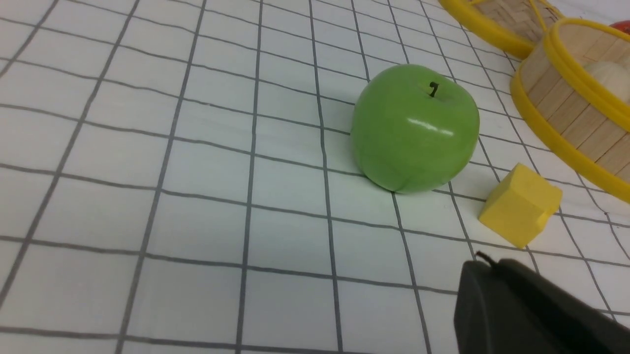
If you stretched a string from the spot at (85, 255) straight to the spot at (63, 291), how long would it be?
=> 18 millimetres
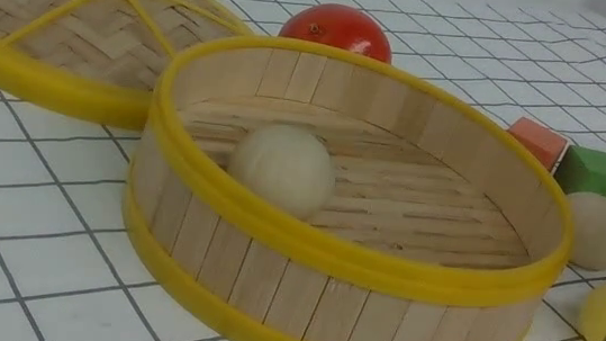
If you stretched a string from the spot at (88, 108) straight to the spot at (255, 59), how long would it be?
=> 97 millimetres
